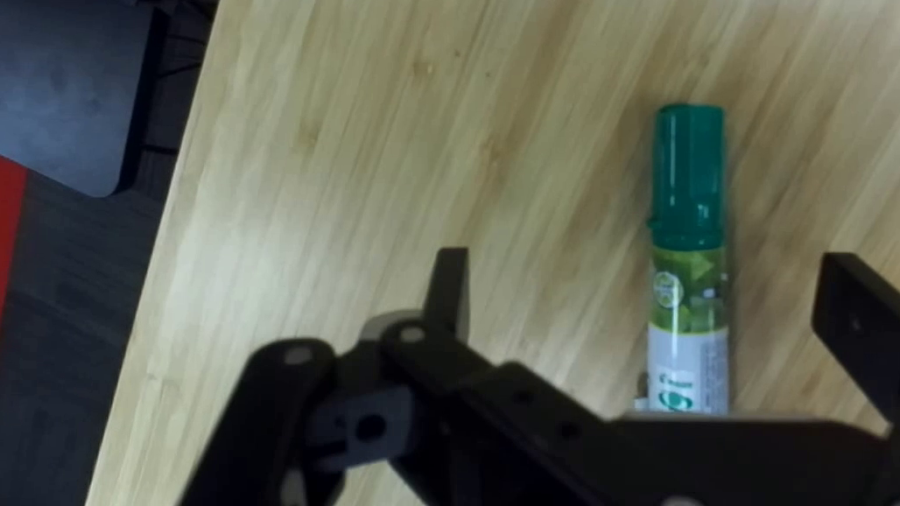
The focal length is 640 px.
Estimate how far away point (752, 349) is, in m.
0.177
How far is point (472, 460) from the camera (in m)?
0.095
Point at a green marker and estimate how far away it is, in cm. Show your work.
Location: (690, 269)
Endpoints: (652, 259), (729, 259)
Size in pixels = 729 - 652 = 77 px
Real size ≈ 1.8 cm
Depth = focal length · real size / size in pixels = 640 · 1.8 / 77 = 15.0 cm
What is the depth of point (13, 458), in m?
1.471
